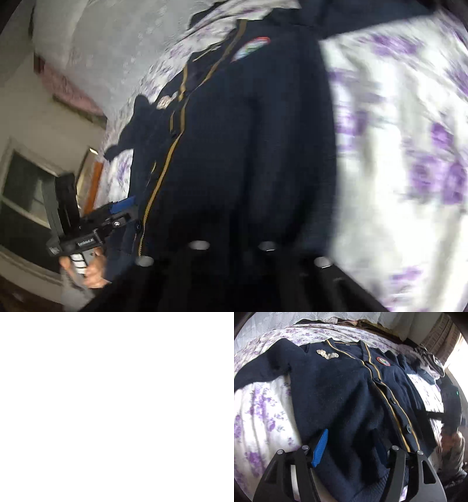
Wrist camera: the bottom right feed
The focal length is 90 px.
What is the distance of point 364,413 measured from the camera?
5.15 inches

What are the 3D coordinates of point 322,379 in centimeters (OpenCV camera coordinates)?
(-4.8, -5.1, 14.9)

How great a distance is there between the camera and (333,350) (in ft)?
0.705

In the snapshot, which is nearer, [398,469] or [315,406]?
[398,469]

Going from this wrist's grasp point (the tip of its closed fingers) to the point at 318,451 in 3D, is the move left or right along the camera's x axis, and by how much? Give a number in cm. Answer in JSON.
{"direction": "left", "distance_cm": 2.9}

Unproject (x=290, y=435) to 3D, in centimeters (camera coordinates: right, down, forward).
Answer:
(-7.8, 3.6, 9.6)

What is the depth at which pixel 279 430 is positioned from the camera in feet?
0.296

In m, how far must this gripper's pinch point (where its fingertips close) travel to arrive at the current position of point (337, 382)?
0.083

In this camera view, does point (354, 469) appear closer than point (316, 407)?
Yes

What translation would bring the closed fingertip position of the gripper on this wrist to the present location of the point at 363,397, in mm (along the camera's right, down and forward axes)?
(21, -52, 9)

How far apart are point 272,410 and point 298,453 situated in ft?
0.273

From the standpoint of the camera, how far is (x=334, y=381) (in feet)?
0.484

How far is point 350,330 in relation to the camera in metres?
0.360

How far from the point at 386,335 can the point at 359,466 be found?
97.6cm

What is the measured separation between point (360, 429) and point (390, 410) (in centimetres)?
5.7

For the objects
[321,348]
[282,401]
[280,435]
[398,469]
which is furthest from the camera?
[321,348]

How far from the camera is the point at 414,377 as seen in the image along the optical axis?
13.76 inches

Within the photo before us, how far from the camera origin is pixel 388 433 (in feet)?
0.405

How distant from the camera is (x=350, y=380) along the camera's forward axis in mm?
150

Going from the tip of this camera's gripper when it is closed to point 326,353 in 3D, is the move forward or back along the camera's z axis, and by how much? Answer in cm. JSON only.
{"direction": "forward", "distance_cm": 6.8}

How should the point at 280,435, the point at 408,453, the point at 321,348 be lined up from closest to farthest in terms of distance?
the point at 408,453 < the point at 280,435 < the point at 321,348

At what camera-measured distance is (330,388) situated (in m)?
0.139

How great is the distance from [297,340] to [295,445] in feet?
1.171

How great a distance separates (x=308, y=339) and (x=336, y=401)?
311 millimetres

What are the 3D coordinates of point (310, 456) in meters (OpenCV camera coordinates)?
(-0.033, 0.041, 0.063)

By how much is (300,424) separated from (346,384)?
9.6 centimetres

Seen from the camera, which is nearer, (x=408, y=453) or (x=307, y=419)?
(x=408, y=453)
